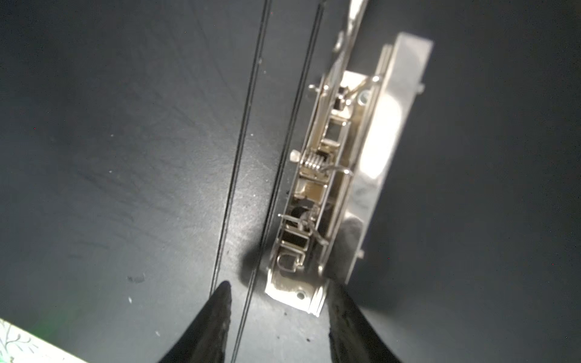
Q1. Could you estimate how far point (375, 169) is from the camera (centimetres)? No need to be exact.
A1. Maybe 7 centimetres.

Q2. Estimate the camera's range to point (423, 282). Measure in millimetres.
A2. Its depth is about 85 millimetres.

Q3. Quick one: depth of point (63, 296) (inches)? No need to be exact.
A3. 5 inches.

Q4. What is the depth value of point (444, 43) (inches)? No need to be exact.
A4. I'd say 3 inches.

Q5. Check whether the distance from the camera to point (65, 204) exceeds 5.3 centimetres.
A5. Yes.

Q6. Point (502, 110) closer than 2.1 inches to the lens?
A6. No.

